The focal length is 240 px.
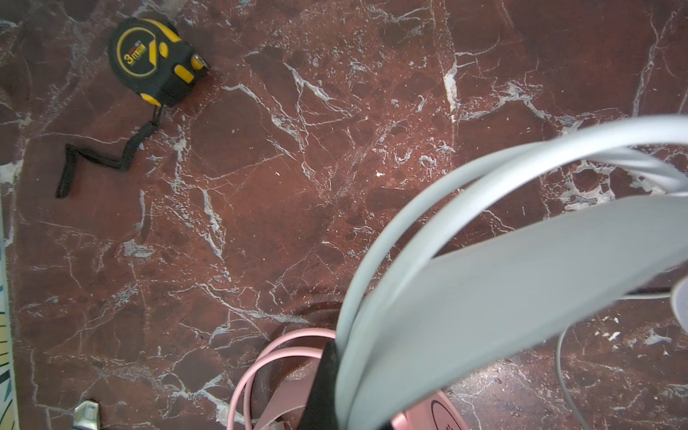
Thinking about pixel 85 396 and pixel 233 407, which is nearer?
pixel 233 407

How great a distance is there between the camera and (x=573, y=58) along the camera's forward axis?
231 mm

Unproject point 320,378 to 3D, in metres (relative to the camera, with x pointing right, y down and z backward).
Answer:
(-0.006, 0.043, -0.067)

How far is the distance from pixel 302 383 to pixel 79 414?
23.8 centimetres

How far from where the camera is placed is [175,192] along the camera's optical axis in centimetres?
24.4

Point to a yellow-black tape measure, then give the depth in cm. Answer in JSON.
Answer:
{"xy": [156, 59], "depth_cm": 20.7}

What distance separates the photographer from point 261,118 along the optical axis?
0.787 ft

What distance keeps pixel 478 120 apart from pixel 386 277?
0.759 ft

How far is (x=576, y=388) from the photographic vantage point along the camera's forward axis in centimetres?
23.7

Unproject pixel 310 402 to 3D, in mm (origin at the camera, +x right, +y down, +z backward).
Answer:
(-9, 46, -63)

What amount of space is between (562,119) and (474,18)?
0.409ft

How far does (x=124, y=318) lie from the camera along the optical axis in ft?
0.813

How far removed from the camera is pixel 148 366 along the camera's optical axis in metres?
0.248

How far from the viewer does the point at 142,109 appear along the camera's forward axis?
0.243m

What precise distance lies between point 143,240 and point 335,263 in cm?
19.7

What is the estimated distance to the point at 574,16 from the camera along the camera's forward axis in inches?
9.07

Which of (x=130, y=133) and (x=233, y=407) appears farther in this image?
(x=130, y=133)
